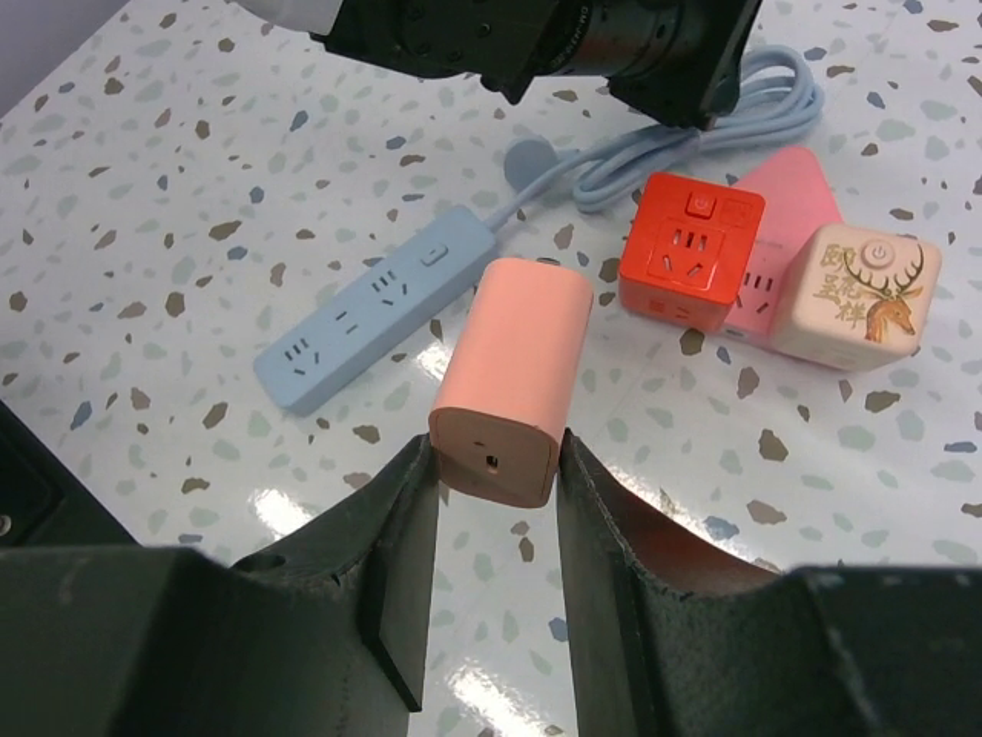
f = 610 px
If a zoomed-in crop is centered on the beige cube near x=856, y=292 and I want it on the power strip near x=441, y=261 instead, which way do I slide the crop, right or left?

left

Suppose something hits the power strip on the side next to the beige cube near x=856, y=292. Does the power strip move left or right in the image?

left

